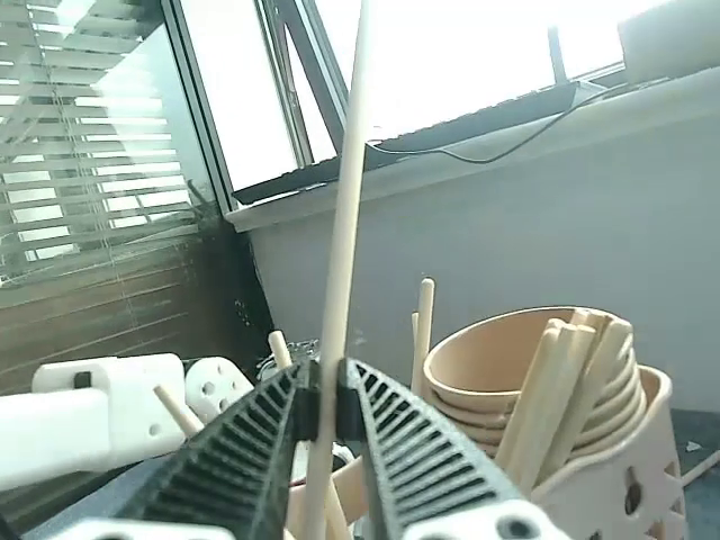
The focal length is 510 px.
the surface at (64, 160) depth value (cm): 72.5
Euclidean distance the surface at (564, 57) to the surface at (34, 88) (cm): 69.4
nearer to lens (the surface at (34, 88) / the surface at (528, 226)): surface at (528, 226)
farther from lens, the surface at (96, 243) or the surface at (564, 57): surface at (96, 243)
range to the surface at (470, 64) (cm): 61.9
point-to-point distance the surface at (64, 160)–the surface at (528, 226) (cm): 63.2
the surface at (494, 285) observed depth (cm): 58.5
